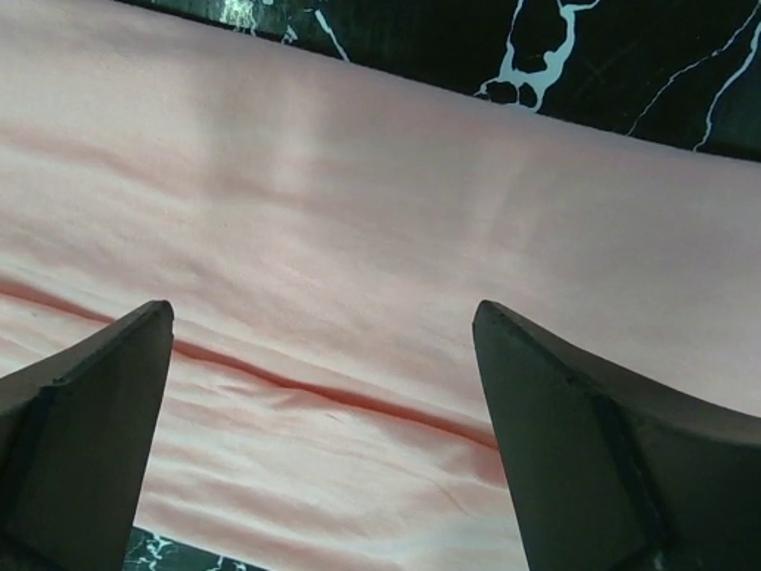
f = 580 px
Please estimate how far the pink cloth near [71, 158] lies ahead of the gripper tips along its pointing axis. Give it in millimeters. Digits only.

62

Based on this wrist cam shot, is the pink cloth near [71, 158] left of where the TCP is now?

yes

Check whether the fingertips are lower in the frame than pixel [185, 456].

no

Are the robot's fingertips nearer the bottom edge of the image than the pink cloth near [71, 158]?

yes

